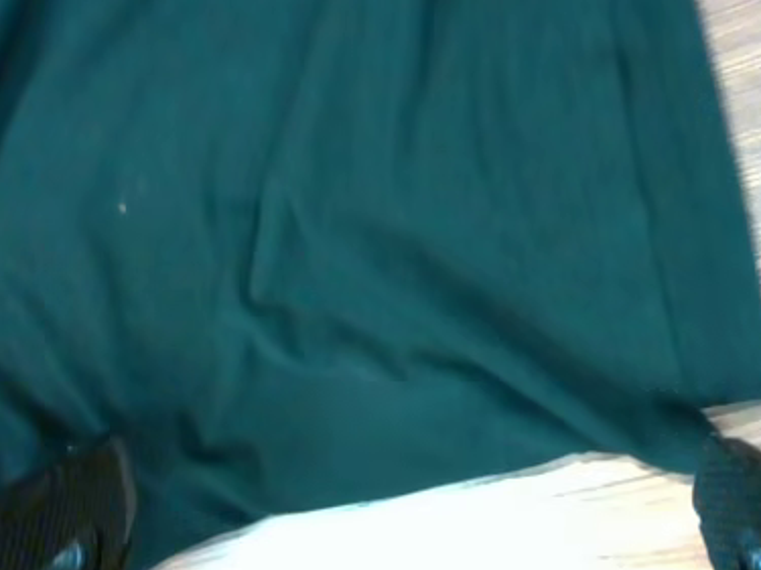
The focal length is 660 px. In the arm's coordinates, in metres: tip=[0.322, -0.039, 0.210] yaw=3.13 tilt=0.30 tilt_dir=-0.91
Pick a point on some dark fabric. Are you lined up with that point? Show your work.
Dark fabric: at (264, 193)
Spot straight below the gripper: (519, 210)
Gap right in the image: about -0.127 m
Gap up in the image: about 0.004 m
Image right, in the arm's axes = (cos(yaw), sin(yaw)) = (cos(3.13), sin(3.13)) = (-1.000, 0.012)
Image up, in the arm's axes = (-sin(yaw), cos(yaw)) = (-0.012, -1.000)
Move = gap right * image right + gap up * image up = -0.127 * (-1.000, 0.012) + 0.004 * (-0.012, -1.000) = (0.127, -0.006) m
Target = tip + move = (0.322, -0.039) + (0.127, -0.006) = (0.449, -0.045) m
Length of the move = sqrt(0.127^2 + (-0.006)^2) = 0.127 m
Lined up (within 0.02 m)? 0.127 >= 0.02, so no
